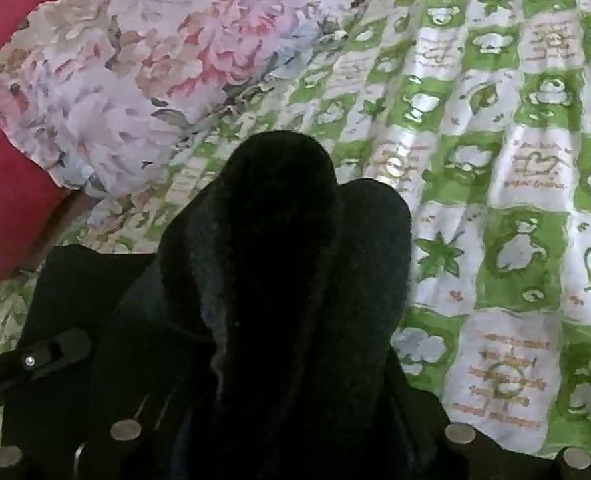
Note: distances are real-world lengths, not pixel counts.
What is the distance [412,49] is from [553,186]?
15.9 cm

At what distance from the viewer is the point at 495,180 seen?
175mm

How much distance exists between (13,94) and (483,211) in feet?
1.765

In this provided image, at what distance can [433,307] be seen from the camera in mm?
165

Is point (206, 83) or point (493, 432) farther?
point (206, 83)

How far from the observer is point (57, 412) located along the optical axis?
18.8 cm

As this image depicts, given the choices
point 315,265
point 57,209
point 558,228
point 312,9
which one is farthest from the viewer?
point 57,209

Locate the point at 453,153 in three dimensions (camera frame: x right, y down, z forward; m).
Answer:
(0.082, -0.045, 0.200)

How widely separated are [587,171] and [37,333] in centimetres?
31.7

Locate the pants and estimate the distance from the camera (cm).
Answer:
(295, 275), 9.9 cm

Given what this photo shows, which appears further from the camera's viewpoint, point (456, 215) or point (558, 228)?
point (456, 215)

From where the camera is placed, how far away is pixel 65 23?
399mm

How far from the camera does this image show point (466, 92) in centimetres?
21.5

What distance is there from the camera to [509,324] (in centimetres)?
13.9

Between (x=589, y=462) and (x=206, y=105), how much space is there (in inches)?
16.24

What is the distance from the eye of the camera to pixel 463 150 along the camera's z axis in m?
0.197

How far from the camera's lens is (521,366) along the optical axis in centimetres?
12.7

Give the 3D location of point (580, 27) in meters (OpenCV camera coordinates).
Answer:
(0.168, -0.126, 0.176)
